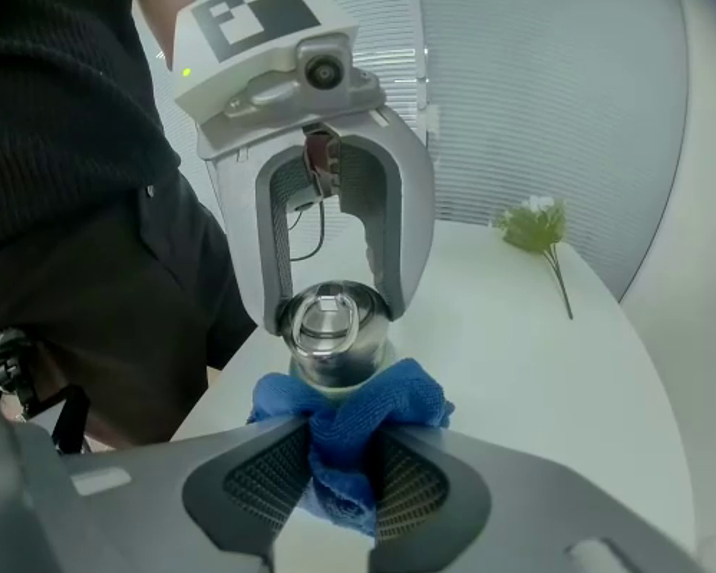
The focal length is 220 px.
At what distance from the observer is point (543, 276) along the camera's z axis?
34.4 centimetres

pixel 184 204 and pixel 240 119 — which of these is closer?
pixel 240 119

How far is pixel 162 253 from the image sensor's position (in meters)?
0.194

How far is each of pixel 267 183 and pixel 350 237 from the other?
1.423 feet

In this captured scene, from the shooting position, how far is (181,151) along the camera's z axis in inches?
38.13

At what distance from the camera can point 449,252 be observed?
1.416ft

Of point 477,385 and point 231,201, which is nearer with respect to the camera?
point 231,201

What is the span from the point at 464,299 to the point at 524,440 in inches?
8.15

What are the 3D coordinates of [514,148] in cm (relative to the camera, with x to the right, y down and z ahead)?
(53.2, -48.1, 59.9)

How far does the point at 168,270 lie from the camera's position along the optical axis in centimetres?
20.2

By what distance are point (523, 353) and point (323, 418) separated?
265 mm

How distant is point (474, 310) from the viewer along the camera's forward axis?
294 mm

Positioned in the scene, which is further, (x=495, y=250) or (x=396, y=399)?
(x=495, y=250)

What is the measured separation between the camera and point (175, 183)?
0.701 feet

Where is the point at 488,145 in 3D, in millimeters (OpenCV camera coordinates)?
(448, -492, 631)

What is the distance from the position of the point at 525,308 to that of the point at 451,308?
12.2 cm

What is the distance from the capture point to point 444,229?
527 mm
